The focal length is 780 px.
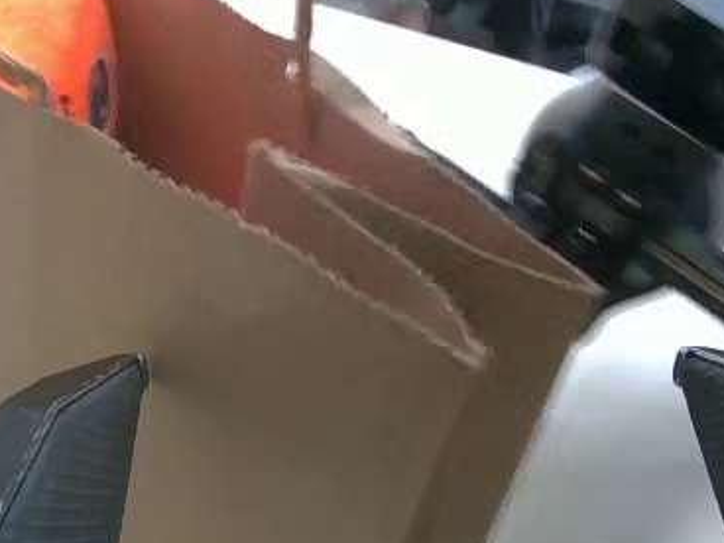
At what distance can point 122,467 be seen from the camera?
0.09 m

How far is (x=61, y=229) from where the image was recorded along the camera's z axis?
10.8 cm

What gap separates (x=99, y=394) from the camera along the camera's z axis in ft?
0.27

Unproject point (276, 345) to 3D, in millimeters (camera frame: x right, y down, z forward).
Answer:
(-11, 9, 96)

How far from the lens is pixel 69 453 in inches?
2.83

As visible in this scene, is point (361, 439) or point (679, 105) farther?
point (679, 105)

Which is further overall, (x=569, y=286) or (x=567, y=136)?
(x=567, y=136)

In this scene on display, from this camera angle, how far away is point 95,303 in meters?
0.11

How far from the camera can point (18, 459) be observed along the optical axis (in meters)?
0.07

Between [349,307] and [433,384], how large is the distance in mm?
13

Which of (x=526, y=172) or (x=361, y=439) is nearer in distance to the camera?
(x=361, y=439)

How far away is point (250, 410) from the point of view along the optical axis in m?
0.10

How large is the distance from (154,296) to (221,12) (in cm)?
9.2

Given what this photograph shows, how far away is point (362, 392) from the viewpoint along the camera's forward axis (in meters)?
0.09

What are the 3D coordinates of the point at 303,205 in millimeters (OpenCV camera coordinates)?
(-9, -9, 112)

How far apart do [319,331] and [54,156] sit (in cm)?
4.6

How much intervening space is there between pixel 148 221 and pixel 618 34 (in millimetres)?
123

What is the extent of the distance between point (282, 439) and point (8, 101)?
0.199ft

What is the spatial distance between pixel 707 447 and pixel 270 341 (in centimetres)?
5.7

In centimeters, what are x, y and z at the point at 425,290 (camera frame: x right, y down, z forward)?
(0.8, 0.3, 10.1)

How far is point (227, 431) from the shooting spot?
103mm
